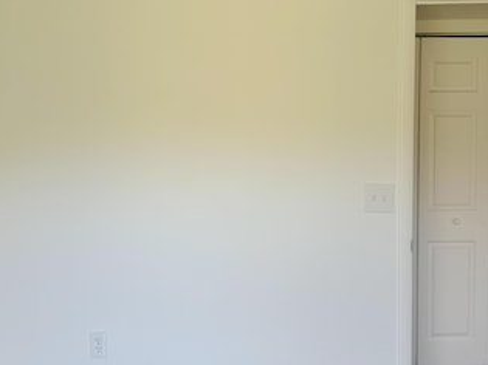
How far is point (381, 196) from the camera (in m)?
2.738
